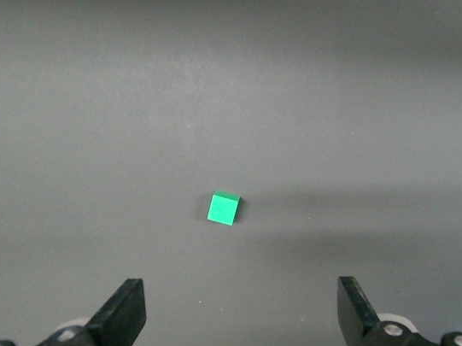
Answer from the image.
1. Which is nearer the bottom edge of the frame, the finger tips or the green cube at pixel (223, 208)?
the finger tips
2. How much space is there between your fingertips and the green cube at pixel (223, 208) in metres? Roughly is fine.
0.30
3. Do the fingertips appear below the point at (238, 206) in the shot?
yes
